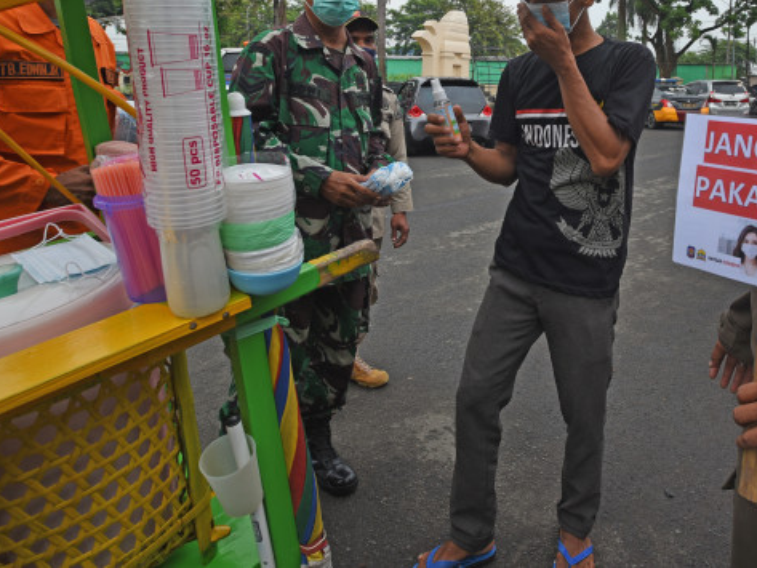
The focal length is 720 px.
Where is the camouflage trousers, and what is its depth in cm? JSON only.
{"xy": [325, 343], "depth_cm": 234.6}
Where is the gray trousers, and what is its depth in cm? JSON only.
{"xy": [493, 391], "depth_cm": 194.5}
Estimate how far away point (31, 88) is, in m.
1.890
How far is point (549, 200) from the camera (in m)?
1.943
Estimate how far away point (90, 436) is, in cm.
109.1
